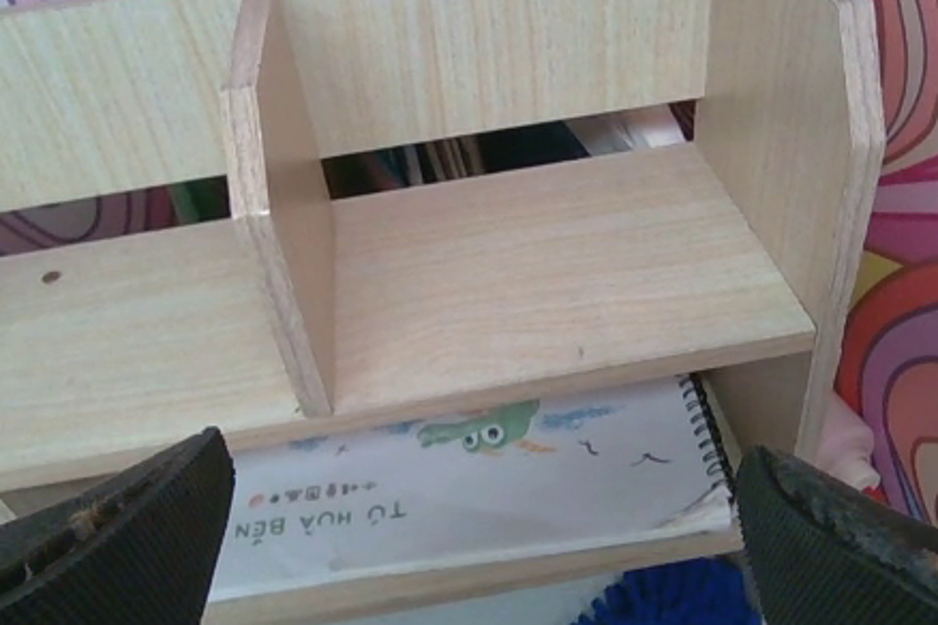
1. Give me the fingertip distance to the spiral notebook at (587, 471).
About 271 mm
